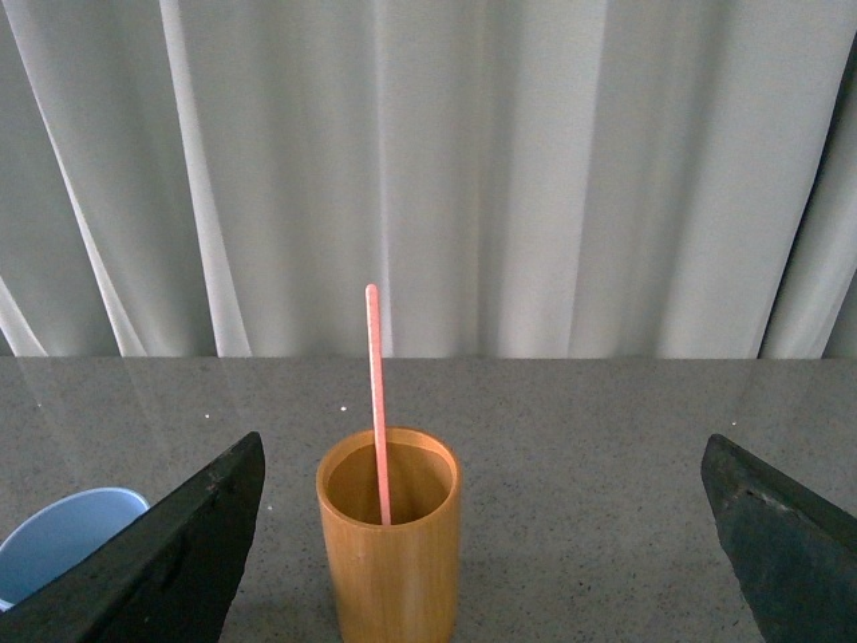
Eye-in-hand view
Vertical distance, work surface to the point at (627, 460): 0 millimetres
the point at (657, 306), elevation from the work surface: 57 millimetres
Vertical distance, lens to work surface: 350 millimetres
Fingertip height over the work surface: 281 millimetres
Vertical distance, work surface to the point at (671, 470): 0 millimetres
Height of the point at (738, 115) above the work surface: 273 millimetres
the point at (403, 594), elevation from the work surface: 80 millimetres
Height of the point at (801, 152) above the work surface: 238 millimetres
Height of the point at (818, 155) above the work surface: 233 millimetres
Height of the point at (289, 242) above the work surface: 145 millimetres
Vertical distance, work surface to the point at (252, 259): 132 millimetres
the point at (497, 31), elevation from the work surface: 346 millimetres
